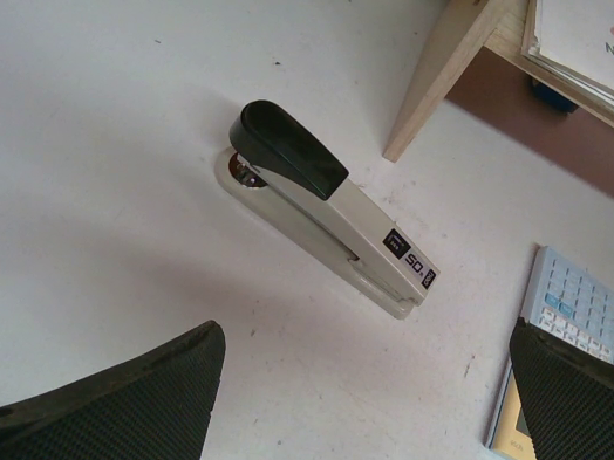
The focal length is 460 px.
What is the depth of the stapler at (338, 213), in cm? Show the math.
Real size ≈ 14.0 cm
Opposite edges: (230, 132), (431, 283)
Size in pixels = √((431 − 230)² + (283 − 132)²) = 251 px
Distance = focal length × real size / size in pixels = 460 × 14.0 / 251 = 25.7 cm
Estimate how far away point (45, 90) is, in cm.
26.0
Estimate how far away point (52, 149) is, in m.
0.249
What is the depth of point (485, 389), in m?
0.299
